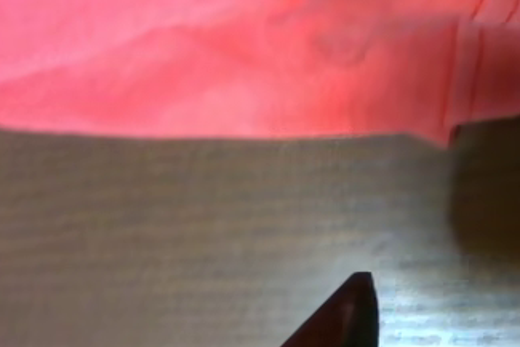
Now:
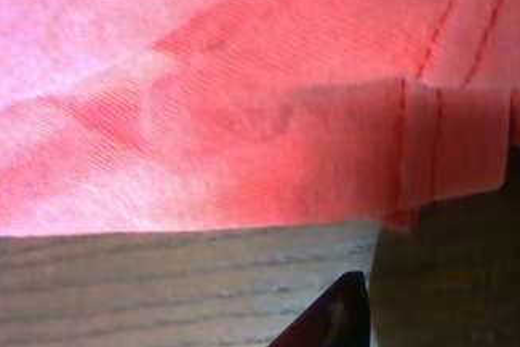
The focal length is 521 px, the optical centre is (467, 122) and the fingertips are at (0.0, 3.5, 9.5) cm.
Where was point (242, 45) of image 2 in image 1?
out of view
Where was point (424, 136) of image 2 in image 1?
[468, 67]
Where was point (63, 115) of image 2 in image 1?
[191, 40]
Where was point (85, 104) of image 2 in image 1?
[211, 32]
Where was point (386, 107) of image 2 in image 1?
[441, 44]
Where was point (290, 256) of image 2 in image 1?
[352, 165]
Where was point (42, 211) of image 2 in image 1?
[171, 113]
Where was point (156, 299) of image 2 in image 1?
[241, 194]
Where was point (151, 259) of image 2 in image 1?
[240, 162]
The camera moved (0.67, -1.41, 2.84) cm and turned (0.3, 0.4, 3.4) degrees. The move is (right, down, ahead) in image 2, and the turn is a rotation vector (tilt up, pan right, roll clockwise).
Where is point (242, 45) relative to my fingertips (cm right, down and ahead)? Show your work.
In image 1: out of view, so can't triangulate
Depth ≈ 8.7 cm
Right of the camera = (x − centre x) × depth / focal length = (242 − 467) × 8.7 / 521 = -3.8 cm
Down from the camera = (y − centre y) × depth / focal length = (45 − 122) × 8.7 / 521 = -1.3 cm
From the fingertips = (right, down, depth) − fingertips = (-3.8, -1.3, 8.7) − (0.0, 3.5, 9.5) = (-3.8, -4.8, -0.8) cm
Between the fingers? no
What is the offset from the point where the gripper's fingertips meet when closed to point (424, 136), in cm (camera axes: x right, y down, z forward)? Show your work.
In image 1: (468, 67)
Lens distortion: small
Without the rotation = (468, 67) rotated by (-0.3, -0.4, -3.4) degrees = (461, 70)
Disparity in y = 70 − 136 = -66 px
Pixels from centre = 70 − 122 = -52 px
Depth = (focal length × move down − pixels from centre × move ahead) / disparity = (521 × (-1.41) − (-52) × 2.84) / (-66) = (-734.61 − (-147.68)) / (-66) = -586.93 / (-66) = 8.9 cm
Right of the camera = (x − centre x) × depth / focal length = (424 − 467) × 8.9 / 521 = -0.7 cm
Down from the camera = (y − centre y) × depth / focal length = (136 − 122) × 8.9 / 521 = 0.2 cm
From the fingertips = (right, down, depth) − fingertips = (-0.7, 0.2, 8.9) − (0.0, 3.5, 9.5) = (-0.7, -3.3, -0.6) cm
Between the fingers? no
